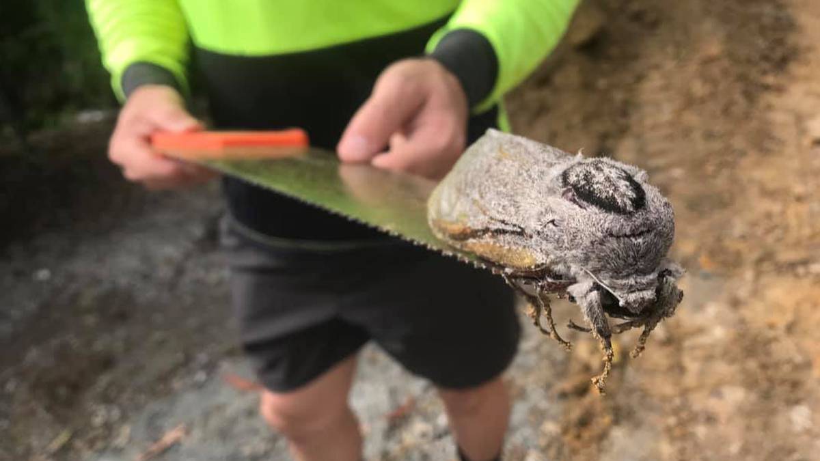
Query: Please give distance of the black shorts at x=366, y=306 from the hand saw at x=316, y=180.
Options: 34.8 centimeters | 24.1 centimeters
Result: 34.8 centimeters
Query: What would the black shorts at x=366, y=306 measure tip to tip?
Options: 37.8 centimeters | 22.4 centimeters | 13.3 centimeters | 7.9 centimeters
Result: 37.8 centimeters
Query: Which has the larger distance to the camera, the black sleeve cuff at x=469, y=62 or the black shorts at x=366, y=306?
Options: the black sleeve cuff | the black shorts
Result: the black shorts
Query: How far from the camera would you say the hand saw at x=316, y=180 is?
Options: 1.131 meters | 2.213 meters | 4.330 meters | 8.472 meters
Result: 1.131 meters
